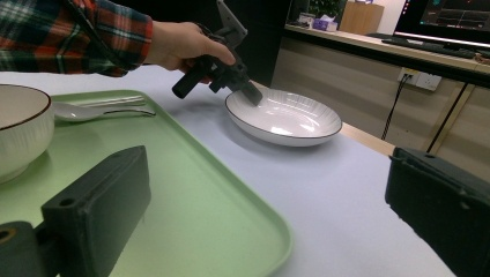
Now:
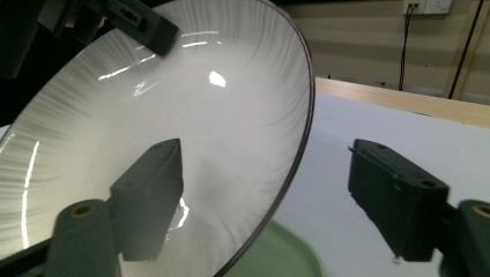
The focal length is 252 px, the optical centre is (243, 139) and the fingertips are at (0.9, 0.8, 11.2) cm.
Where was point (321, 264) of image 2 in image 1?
[291, 238]
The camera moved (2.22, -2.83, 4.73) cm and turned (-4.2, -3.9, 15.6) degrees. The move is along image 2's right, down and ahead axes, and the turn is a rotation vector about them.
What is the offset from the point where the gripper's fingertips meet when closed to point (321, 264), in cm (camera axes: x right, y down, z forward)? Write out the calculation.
Match in image 1: (291, 238)
Lens distortion: small
With the camera's turn undone = (291, 238) rotated by (4.2, 3.9, -15.6) degrees = (330, 200)
Disparity in y = 200 - 264 = -64 px
Pixels from centre = 200 - 139 = 61 px
Depth = (focal length * move down - pixels from centre * move ahead) / disparity = (252 * (-2.83) - 61 * 4.73) / (-64) = (-713.16 - 288.53) / (-64) = -1001.69 / (-64) = 15.7 cm
Right of the camera ~ 4.9 cm
Down from the camera ~ 8.0 cm
From the fingertips = (right, down, depth) - fingertips = (4.9, 8.0, 15.7) - (0.9, 0.8, 11.2) = (4.0, 7.2, 4.5) cm
If I closed now, would that point be between the fingertips? no
